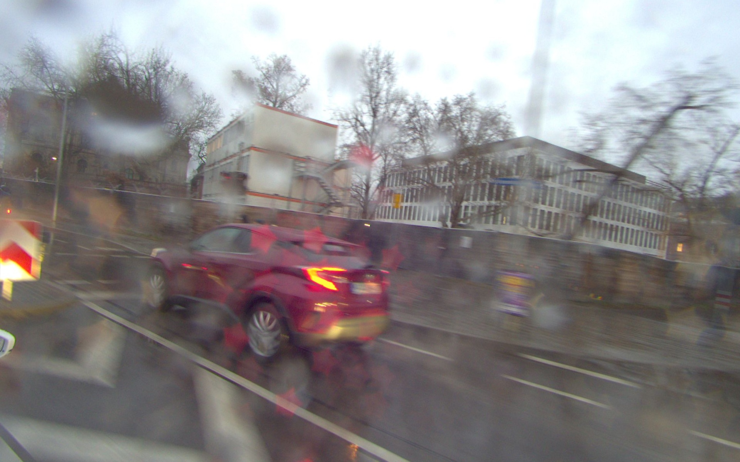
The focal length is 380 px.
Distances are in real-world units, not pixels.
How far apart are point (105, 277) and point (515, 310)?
726 cm

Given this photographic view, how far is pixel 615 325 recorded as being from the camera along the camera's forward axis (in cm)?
1033

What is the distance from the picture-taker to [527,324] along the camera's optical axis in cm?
773

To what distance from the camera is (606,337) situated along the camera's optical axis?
8.66m

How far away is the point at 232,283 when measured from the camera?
4.56 m

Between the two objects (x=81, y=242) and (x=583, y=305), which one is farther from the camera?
(x=583, y=305)

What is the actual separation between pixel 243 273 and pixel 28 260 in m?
3.07

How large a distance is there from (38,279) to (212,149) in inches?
1366

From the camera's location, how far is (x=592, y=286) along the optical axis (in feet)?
46.1

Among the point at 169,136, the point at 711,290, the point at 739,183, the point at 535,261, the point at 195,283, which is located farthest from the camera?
the point at 169,136

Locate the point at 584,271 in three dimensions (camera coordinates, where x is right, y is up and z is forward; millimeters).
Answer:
(7681, -1037, 13702)

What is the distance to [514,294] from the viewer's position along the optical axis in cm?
786

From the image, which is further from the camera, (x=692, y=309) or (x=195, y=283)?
(x=692, y=309)

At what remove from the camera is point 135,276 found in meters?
5.69

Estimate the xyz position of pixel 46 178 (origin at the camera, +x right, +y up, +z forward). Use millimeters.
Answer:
(-4408, 820, 5162)

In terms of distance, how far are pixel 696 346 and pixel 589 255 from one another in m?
5.07

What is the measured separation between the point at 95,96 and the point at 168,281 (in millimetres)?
2676

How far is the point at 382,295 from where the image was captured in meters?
4.52

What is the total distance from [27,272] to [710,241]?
124 ft

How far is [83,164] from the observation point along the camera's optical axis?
536 cm

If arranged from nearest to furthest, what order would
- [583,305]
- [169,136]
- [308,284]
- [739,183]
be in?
[308,284] → [583,305] → [739,183] → [169,136]

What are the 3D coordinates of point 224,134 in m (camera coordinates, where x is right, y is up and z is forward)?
(-12.61, 8.80, 32.69)

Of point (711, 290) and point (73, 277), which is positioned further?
point (711, 290)
